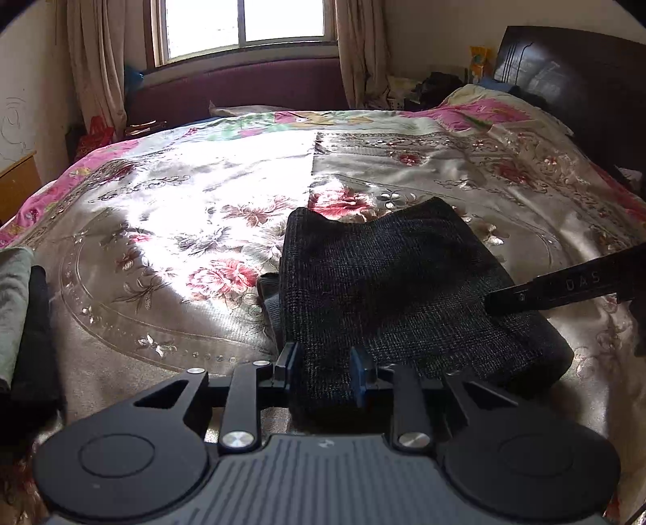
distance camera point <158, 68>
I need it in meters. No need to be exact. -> Somewhere near 1.57 m.
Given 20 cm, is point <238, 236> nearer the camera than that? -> No
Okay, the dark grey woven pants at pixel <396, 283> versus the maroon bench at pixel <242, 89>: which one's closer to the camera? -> The closer one is the dark grey woven pants.
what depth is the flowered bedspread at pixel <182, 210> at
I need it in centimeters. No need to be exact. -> 41 cm.
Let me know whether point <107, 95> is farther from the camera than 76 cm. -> Yes
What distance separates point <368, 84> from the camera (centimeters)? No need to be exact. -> It's about 185 cm away.
